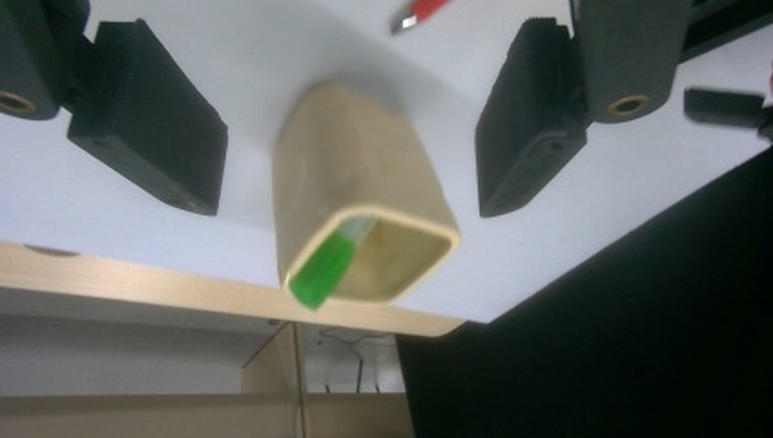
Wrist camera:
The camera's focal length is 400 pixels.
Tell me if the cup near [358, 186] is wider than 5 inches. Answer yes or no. No
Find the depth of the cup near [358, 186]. ~7.3 inches
